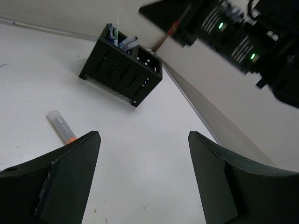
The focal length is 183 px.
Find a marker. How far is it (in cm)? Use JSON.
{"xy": [61, 127], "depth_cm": 36.9}
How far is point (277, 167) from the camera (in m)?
0.693
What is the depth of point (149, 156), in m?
0.474
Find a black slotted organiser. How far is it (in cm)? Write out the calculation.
Location: (123, 65)
Edge pixels: (93, 47), (158, 82)
Size in the image = √((158 - 93)² + (82 - 47)²) = 74 px
True size ≈ 18.7 cm
Depth = focal length · true size / size in the image = 183 · 18.7 / 74 = 46.2 cm
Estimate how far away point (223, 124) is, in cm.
79.2
